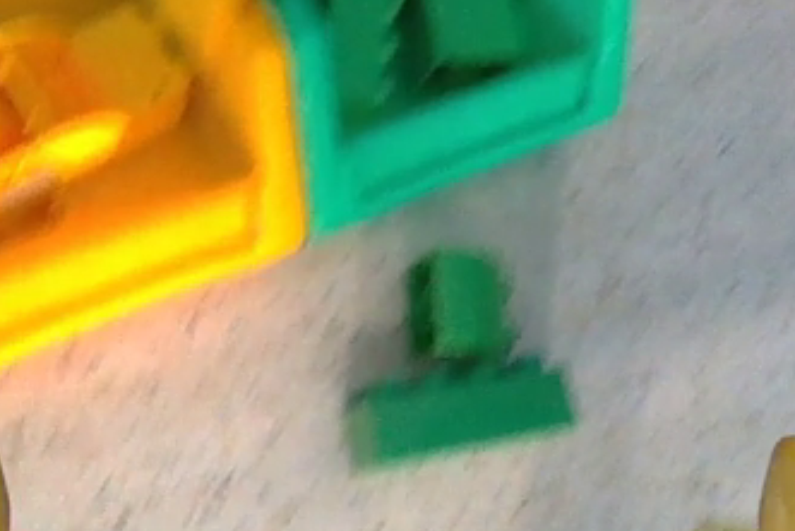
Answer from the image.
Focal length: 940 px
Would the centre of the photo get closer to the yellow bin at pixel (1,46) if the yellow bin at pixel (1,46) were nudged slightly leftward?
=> No
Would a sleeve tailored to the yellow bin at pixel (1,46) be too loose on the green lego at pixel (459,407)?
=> Yes
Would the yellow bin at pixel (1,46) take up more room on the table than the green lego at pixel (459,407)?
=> Yes
